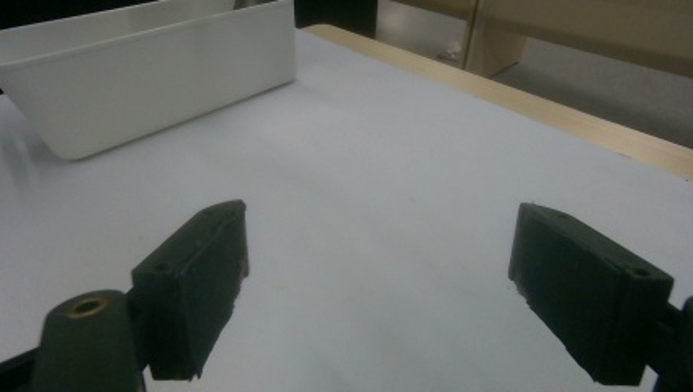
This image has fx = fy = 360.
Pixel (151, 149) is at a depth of 33.6 cm.
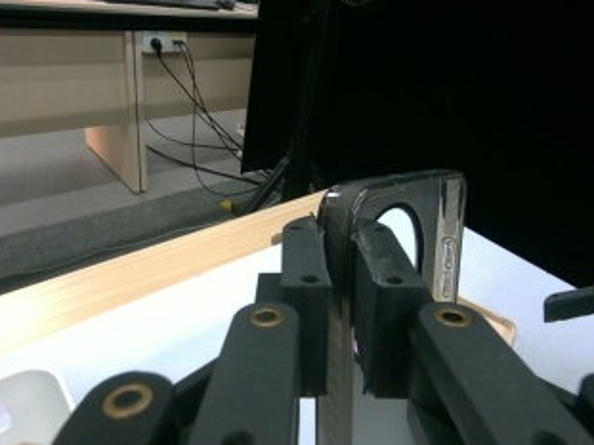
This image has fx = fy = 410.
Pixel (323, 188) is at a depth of 164.7 cm.
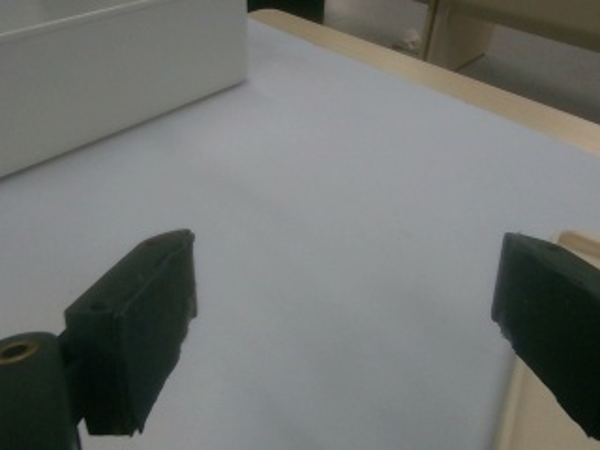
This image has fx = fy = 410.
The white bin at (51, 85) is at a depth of 28.2 cm.
